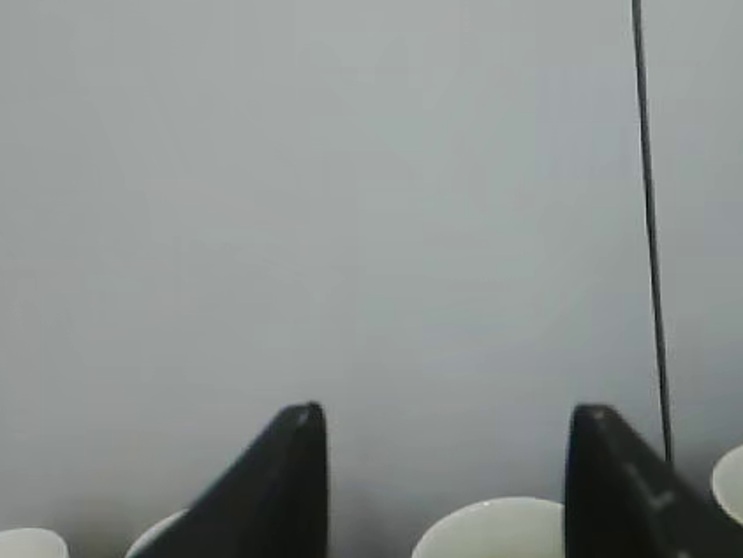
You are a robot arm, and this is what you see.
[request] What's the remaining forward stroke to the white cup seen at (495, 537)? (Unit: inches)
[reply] 8.4
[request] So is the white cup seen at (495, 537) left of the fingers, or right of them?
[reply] right
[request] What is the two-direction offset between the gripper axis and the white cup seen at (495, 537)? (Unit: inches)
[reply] right by 1.1 / down by 7.4
